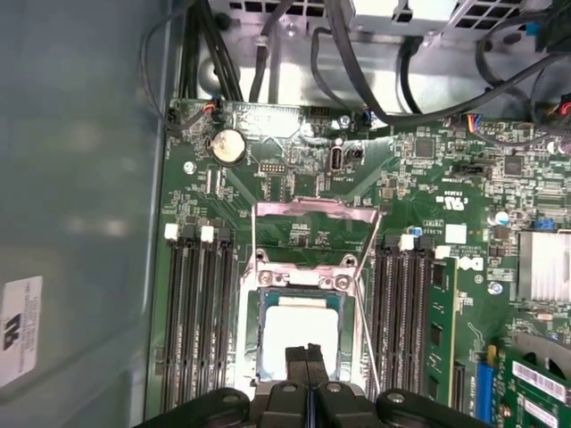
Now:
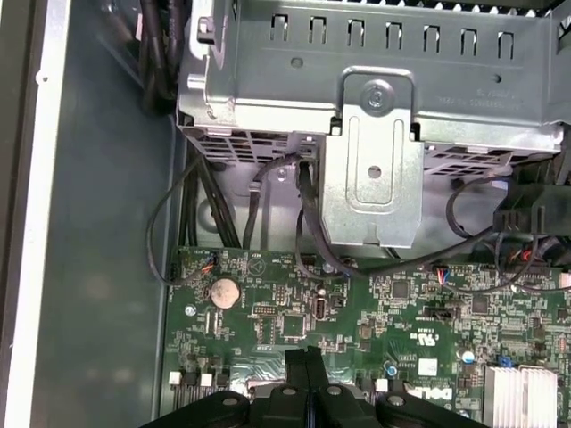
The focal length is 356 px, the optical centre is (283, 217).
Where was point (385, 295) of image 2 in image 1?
[408, 154]
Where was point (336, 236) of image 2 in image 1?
[362, 5]
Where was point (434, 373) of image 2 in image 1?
[462, 240]
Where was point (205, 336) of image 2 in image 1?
[206, 196]
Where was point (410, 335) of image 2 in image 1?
[436, 198]
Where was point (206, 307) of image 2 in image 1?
[207, 164]
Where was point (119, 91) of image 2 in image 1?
out of view
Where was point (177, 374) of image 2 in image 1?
[175, 227]
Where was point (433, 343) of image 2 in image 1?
[461, 208]
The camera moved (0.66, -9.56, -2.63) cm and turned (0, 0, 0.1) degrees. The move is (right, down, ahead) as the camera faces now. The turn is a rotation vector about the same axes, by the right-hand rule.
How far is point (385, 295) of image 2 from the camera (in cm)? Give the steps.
Same point in image 1: (408, 154)
Lens distortion: small
Corrected for the turn = (408, 154) rotated by (0, 0, -0.1) degrees = (408, 154)
Parallax in y = 154 - 295 = -141 px
Pixels from centre = 154 - 217 = -63 px
Depth = (focal length · move down - pixels from centre · move ahead) / parallax = (356 · (-9.56) - (-63) · (-2.63)) / (-141) = (-3403.36 - 165.69) / (-141) = -3569.05 / (-141) = 25.3 cm
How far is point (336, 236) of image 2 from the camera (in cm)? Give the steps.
Same point in image 1: (362, 5)
Lens distortion: small
Corrected for the turn = (362, 5) rotated by (0, 0, -0.1) degrees = (362, 5)
Parallax in y = 5 - 236 = -231 px
Pixels from centre = 5 - 217 = -212 px
Depth = (focal length · move down - pixels from centre · move ahead) / parallax = (356 · (-9.56) - (-212) · (-2.63)) / (-231) = (-3403.36 - 557.56) / (-231) = -3960.92 / (-231) = 17.1 cm
